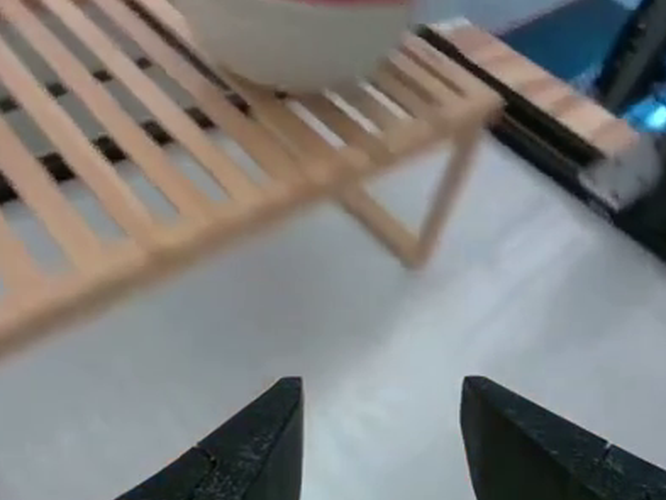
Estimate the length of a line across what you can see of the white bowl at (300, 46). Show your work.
Actual size ≈ 10.5 cm
Edge pixels: (199, 41), (393, 48)
Size in pixels = √((393 - 199)² + (48 - 41)²) = 194 px
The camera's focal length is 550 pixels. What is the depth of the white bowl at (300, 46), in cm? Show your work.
Depth = focal length × actual size / size in pixels = 550 × 10.5 / 194 = 29.8 cm
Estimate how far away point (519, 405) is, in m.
0.090
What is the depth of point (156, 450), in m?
0.376
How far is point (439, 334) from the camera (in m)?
0.477
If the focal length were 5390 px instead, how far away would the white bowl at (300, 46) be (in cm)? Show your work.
Depth = focal length × actual size / size in pixels = 5390 × 10.5 / 194 = 291.7 cm
